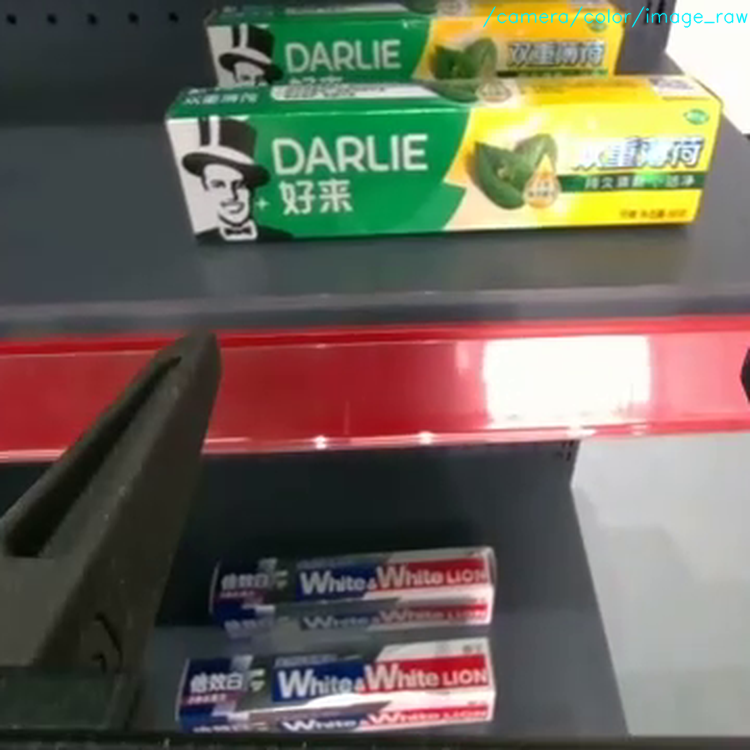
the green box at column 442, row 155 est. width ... 4.7 cm
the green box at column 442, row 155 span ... 18.9 cm
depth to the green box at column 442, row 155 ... 23.7 cm
